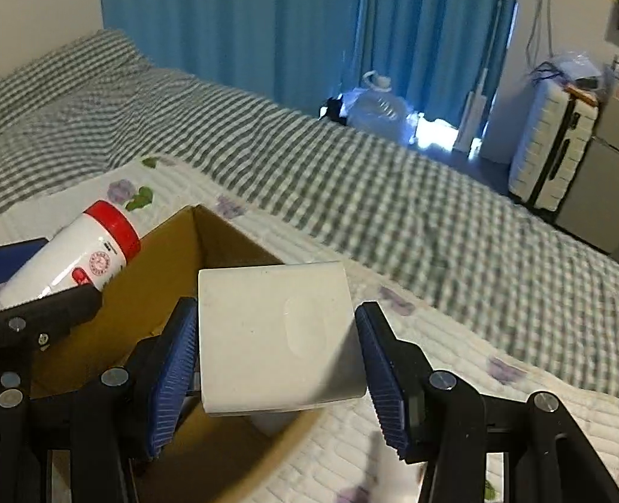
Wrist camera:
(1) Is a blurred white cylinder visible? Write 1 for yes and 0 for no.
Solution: 1
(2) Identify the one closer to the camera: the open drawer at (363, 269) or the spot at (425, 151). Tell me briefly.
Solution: The camera can't see the open drawer from here.
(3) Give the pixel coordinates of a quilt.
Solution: (564, 387)
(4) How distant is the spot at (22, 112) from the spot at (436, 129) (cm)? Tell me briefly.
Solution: Just about 211.1 cm.
